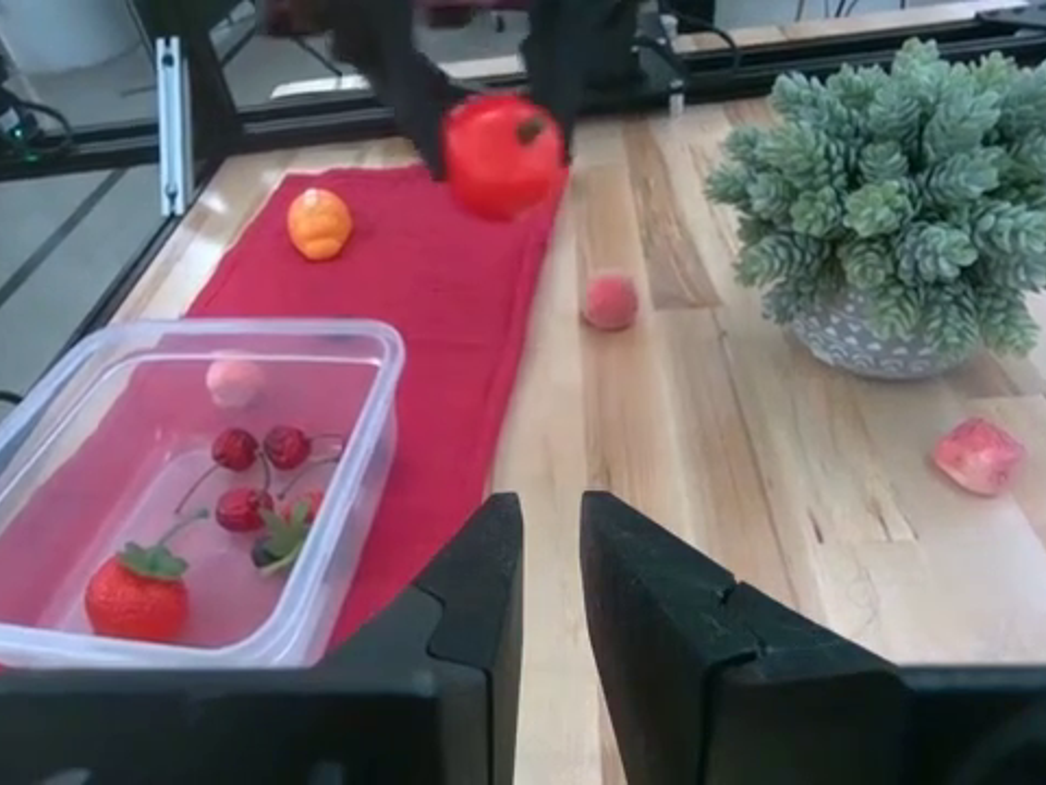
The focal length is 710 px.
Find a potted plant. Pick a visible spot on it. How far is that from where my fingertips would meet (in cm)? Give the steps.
Where the fingertips would meet: pixel (551, 515), depth ≈ 10.9 cm
Potted plant: pixel (914, 192), depth ≈ 26.3 cm
Forward = object depth − fingertip depth = 26.3 − 10.9 = 15.4 cm
Right of the fingertips ≈ 15.2 cm
Down from the fingertips ≈ -9.5 cm
Distance = √(forward² + right² + down²) = √(15.4² + 15.2² + (-9.5)²) = 23.6 cm
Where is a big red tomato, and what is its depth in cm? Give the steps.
Pixel: (504, 142)
Edge pixels: (497, 94), (512, 217)
Apparent size = √((512 − 497)² + (217 − 94)²) = 124 px
Actual size ≈ 5.3 cm
Distance from the camera = focal length × actual size / apparent size = 710 × 5.3 / 124 = 30.3 cm
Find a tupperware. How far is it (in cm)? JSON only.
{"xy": [92, 469], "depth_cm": 33.6}
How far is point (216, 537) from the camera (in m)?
0.326
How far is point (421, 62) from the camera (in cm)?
29.9
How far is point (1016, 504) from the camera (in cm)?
28.6
